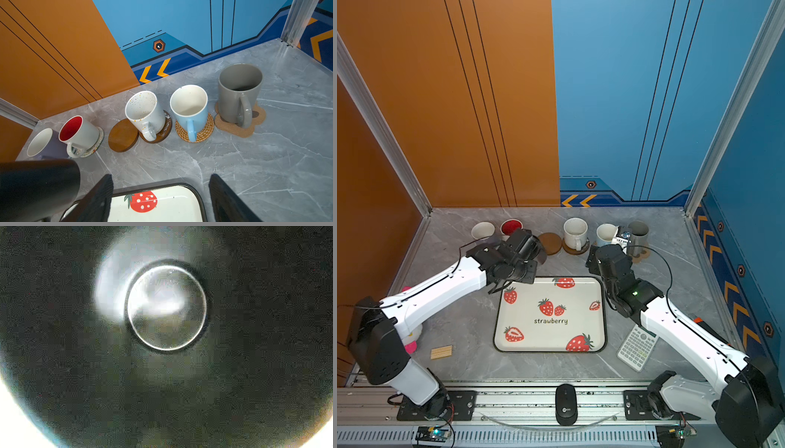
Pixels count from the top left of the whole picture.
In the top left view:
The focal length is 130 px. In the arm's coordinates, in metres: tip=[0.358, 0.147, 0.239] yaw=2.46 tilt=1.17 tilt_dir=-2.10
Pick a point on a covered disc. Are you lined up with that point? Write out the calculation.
Covered disc: at (162, 135)
Where the gripper would land, going straight down: (197, 203)
Error right in the picture ~ -0.074 m
Error up in the picture ~ 0.151 m
Picture right, in the arm's axes = (cos(yaw), sin(yaw)) = (cos(2.46), sin(2.46)) = (-0.777, 0.630)
Picture up, in the arm's axes = (-sin(yaw), cos(yaw)) = (-0.630, -0.777)
Move = error right * picture right + error up * picture up = -0.074 * (-0.777, 0.630) + 0.151 * (-0.630, -0.777) = (-0.038, -0.164) m
Target = tip + move = (0.358, 0.147) + (-0.038, -0.164) = (0.320, -0.017) m
Distance to move = sqrt((-0.038)**2 + (-0.164)**2) = 0.168 m
Lined up (within 0.02 m)? 0.168 >= 0.02, so no
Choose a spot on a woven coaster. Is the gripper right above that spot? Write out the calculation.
Woven coaster: at (97, 144)
Where the gripper would land, going straight down: (197, 203)
Error right in the picture ~ -0.306 m
Error up in the picture ~ 0.164 m
Picture right, in the arm's axes = (cos(yaw), sin(yaw)) = (cos(2.46), sin(2.46)) = (-0.777, 0.630)
Picture up, in the arm's axes = (-sin(yaw), cos(yaw)) = (-0.630, -0.777)
Move = error right * picture right + error up * picture up = -0.306 * (-0.777, 0.630) + 0.164 * (-0.630, -0.777) = (0.134, -0.320) m
Target = tip + move = (0.358, 0.147) + (0.134, -0.320) = (0.492, -0.173) m
Distance to move = sqrt(0.134**2 + (-0.320)**2) = 0.347 m
Lined up (within 0.02 m)? 0.347 >= 0.02, so no
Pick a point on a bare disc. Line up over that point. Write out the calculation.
Bare disc: at (123, 135)
Where the gripper would land, going straight down: (197, 203)
Error right in the picture ~ -0.206 m
Error up in the picture ~ 0.174 m
Picture right, in the arm's axes = (cos(yaw), sin(yaw)) = (cos(2.46), sin(2.46)) = (-0.777, 0.630)
Picture up, in the arm's axes = (-sin(yaw), cos(yaw)) = (-0.630, -0.777)
Move = error right * picture right + error up * picture up = -0.206 * (-0.777, 0.630) + 0.174 * (-0.630, -0.777) = (0.050, -0.265) m
Target = tip + move = (0.358, 0.147) + (0.050, -0.265) = (0.408, -0.118) m
Distance to move = sqrt(0.050**2 + (-0.265)**2) = 0.270 m
Lined up to begin with (within 0.02 m)? 0.270 >= 0.02, so no
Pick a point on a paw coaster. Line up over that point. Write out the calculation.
Paw coaster: at (231, 128)
Where the gripper would land, going straight down: (197, 203)
Error right in the picture ~ 0.108 m
Error up in the picture ~ 0.143 m
Picture right, in the arm's axes = (cos(yaw), sin(yaw)) = (cos(2.46), sin(2.46)) = (-0.777, 0.630)
Picture up, in the arm's axes = (-sin(yaw), cos(yaw)) = (-0.630, -0.777)
Move = error right * picture right + error up * picture up = 0.108 * (-0.777, 0.630) + 0.143 * (-0.630, -0.777) = (-0.174, -0.043) m
Target = tip + move = (0.358, 0.147) + (-0.174, -0.043) = (0.184, 0.104) m
Distance to move = sqrt((-0.174)**2 + (-0.043)**2) = 0.179 m
Lined up to begin with (within 0.02 m)? 0.179 >= 0.02, so no
